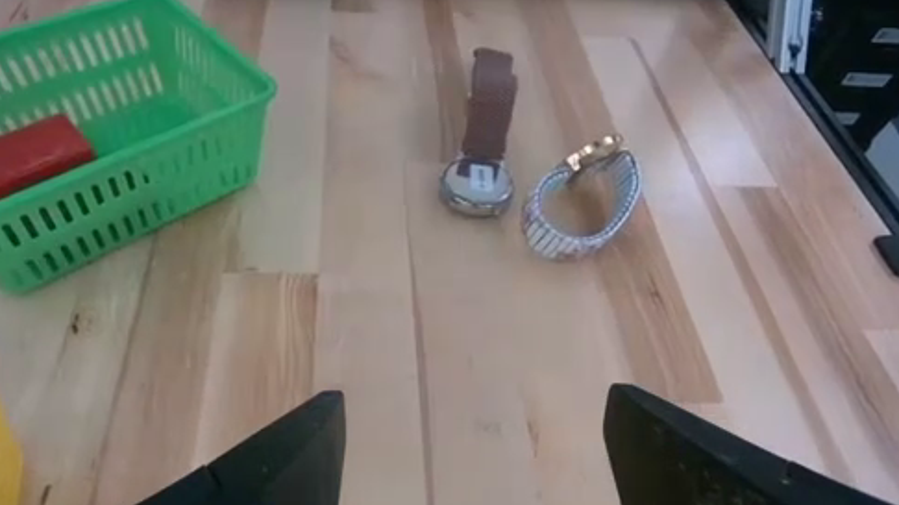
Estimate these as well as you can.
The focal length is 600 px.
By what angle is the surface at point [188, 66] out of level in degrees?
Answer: 78°
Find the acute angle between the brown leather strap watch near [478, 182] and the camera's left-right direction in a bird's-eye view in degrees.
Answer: 88°
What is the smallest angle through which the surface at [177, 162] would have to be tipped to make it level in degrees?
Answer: 81°
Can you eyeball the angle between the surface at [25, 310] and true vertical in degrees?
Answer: 90°
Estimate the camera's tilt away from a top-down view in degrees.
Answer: 42°
